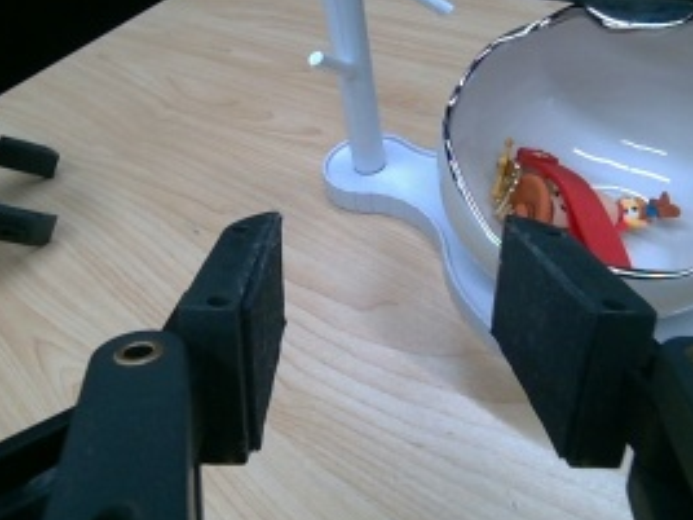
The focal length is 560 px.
1. what depth is the point at (371, 474) at
Write numbers in words.
Twenty-three centimetres
2. What is the distance between the camera and the bowl at (691, 107)? Write numbers in words.
Twenty-four centimetres
3. How far away from the viewer does the point at (73, 166) sit? Write numbers in words.
Forty-three centimetres
4. Depth of the point at (539, 125) from the viewer? Write numbers in words.
Twenty-eight centimetres
5. Depth ordering question: the point at (585, 42) in front of the point at (236, 216) relative to the camera?
Yep
